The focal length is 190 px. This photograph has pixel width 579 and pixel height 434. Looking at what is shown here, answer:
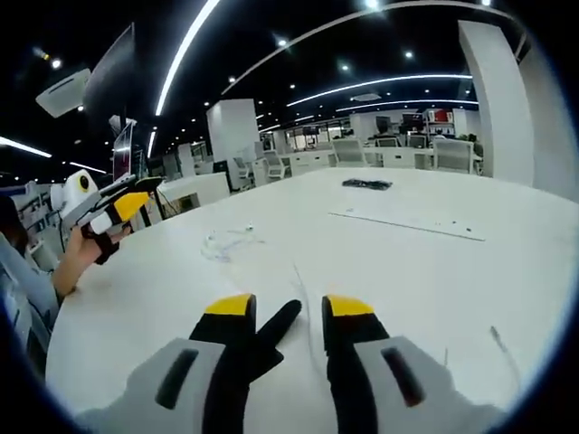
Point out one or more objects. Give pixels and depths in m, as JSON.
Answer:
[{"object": "Velcro strap", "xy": [271, 328], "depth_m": 0.132}, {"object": "counter", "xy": [407, 271], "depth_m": 0.172}, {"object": "long white ruler-like strip", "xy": [407, 226], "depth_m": 0.265}]

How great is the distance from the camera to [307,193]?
22.39 inches

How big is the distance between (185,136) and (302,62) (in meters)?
4.073

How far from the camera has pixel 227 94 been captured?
427.9 centimetres

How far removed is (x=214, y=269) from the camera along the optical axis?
243 millimetres

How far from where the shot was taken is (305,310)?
0.157m

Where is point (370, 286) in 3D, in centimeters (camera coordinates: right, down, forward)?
(8.1, 7.1, 16.8)

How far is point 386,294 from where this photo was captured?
153mm

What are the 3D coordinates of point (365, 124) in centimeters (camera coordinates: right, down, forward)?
(219.5, -259.8, 472.3)

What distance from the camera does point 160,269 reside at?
252 mm

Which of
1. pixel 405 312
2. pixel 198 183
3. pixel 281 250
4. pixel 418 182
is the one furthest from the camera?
pixel 198 183

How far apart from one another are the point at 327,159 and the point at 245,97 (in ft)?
12.189

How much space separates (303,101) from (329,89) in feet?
3.160

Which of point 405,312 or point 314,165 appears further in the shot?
point 314,165

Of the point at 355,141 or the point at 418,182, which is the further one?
the point at 355,141

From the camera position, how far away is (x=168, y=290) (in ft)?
0.656

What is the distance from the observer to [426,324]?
4.18 inches

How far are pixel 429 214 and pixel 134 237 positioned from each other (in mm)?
745
